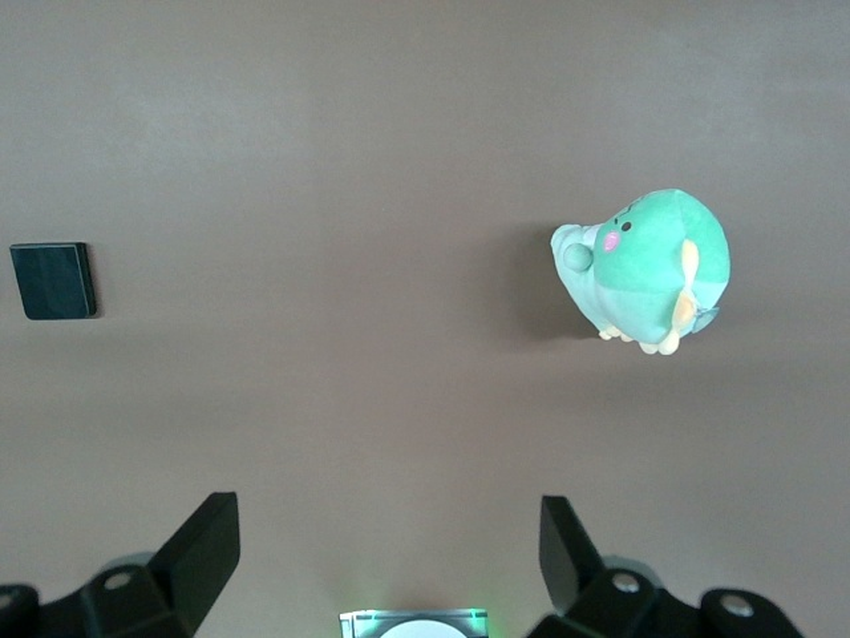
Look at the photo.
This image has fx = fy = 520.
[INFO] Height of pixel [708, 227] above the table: 16.6 centimeters
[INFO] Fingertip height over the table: 42.3 centimeters
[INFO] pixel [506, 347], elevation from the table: 0.0 centimeters
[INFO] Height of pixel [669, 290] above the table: 18.1 centimeters
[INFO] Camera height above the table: 56.7 centimeters
